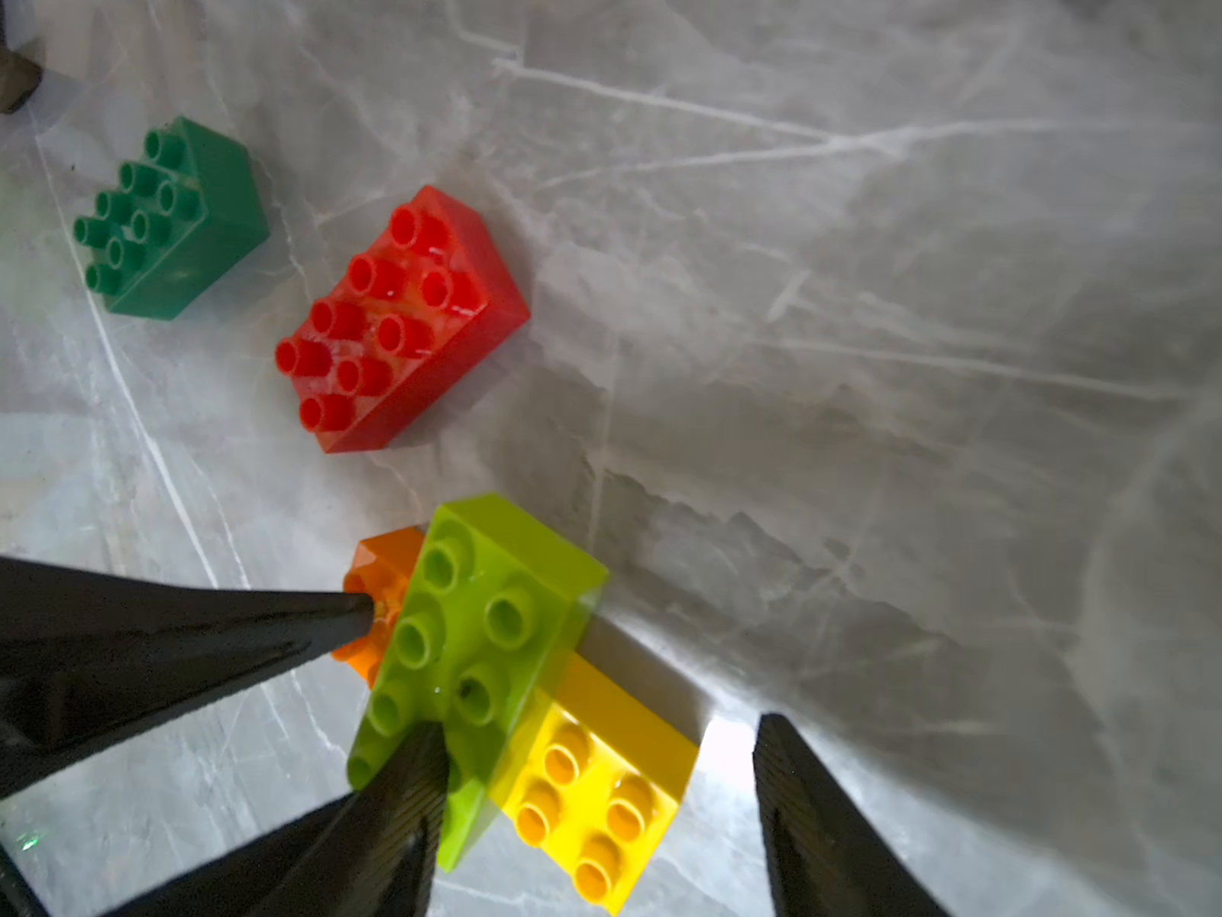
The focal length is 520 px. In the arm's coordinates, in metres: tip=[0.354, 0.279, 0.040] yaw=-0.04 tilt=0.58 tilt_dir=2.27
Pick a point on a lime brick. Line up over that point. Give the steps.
Lime brick: pixel (486, 627)
Where the gripper would land: (645, 675)
Gap right in the picture ≈ -0.017 m
Gap up in the picture ≈ 0.022 m
Picture right, in the arm's axes = (cos(yaw), sin(yaw)) = (cos(-0.04), sin(-0.04)) = (0.999, -0.040)
Picture up, in the arm's axes = (-sin(yaw), cos(yaw)) = (0.040, 0.999)
Move = gap right × picture right + gap up × picture up = -0.017 × (0.999, -0.040) + 0.022 × (0.040, 0.999) = (-0.016, 0.023) m
Goal = tip + move = (0.354, 0.279) + (-0.016, 0.023) = (0.338, 0.302) m
Distance to move = √((-0.016)² + 0.023²) = 0.028 m
Already lined up (within 0.02 m)? 0.028 ≥ 0.02, so no
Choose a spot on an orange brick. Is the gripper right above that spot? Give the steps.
Orange brick: pixel (387, 559)
Where the gripper would land: (645, 675)
Gap right in the picture ≈ -0.063 m
Gap up in the picture ≈ 0.024 m
Picture right, in the arm's axes = (cos(yaw), sin(yaw)) = (cos(-0.04), sin(-0.04)) = (0.999, -0.040)
Picture up, in the arm's axes = (-sin(yaw), cos(yaw)) = (0.040, 0.999)
Move = gap right × picture right + gap up × picture up = -0.063 × (0.999, -0.040) + 0.024 × (0.040, 0.999) = (-0.062, 0.026) m
Goal = tip + move = (0.354, 0.279) + (-0.062, 0.026) = (0.292, 0.305) m
Distance to move = √((-0.062)² + 0.026²) = 0.067 m
Lined up (within 0.02 m)? 0.067 ≥ 0.02, so no
